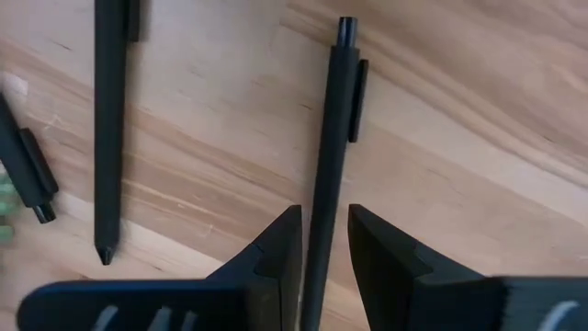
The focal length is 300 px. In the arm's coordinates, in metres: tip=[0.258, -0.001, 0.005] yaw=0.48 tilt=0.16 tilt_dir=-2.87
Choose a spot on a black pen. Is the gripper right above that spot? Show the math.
Black pen: at (328, 146)
Where the gripper would land: (330, 204)
Offset right in the image ≈ -0.002 m
Offset up in the image ≈ 0.024 m
Image right, in the arm's axes = (cos(yaw), sin(yaw)) = (cos(0.48), sin(0.48)) = (0.887, 0.462)
Image up, in the arm's axes = (-sin(yaw), cos(yaw)) = (-0.462, 0.887)
Move = offset right * image right + offset up * image up = -0.002 * (0.887, 0.462) + 0.024 * (-0.462, 0.887) = (-0.013, 0.020) m
Goal = tip + move = (0.258, -0.001) + (-0.013, 0.020) = (0.245, 0.019) m
Distance to move = sqrt((-0.013)^2 + 0.020^2) = 0.024 m
Lined up (within 0.02 m)? 0.024 >= 0.02, so no
